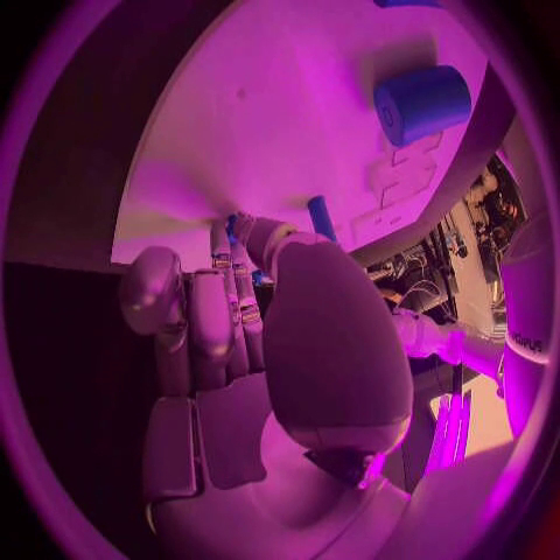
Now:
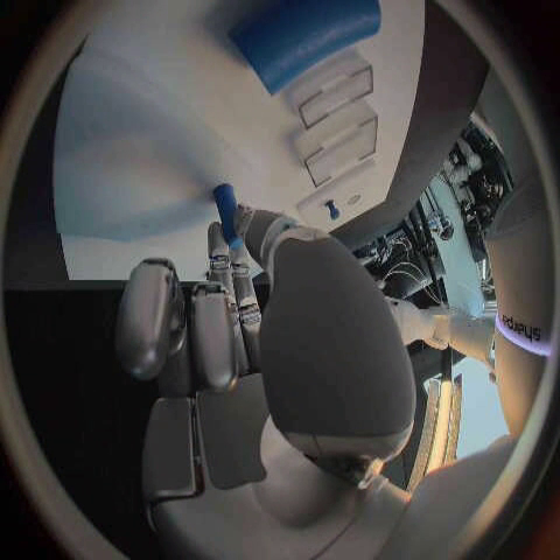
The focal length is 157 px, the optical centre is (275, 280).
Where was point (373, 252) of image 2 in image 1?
[389, 266]
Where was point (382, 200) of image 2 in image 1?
[414, 220]
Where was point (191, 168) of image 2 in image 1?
[298, 174]
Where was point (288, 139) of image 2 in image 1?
[372, 168]
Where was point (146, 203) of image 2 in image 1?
[241, 195]
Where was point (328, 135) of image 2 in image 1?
[403, 173]
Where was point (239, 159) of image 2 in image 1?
[335, 176]
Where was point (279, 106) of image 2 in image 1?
[377, 143]
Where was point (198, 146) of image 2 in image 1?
[313, 156]
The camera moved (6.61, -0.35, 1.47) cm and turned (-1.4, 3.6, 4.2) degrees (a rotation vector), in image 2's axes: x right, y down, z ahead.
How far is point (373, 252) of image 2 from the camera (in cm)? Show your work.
Same point in image 1: (389, 266)
Lens distortion: too large to triangulate
Estimated depth ~ 150.4 cm
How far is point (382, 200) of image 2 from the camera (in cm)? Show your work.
Same point in image 1: (414, 220)
Lens distortion: too large to triangulate
Estimated depth ~ 26.8 cm
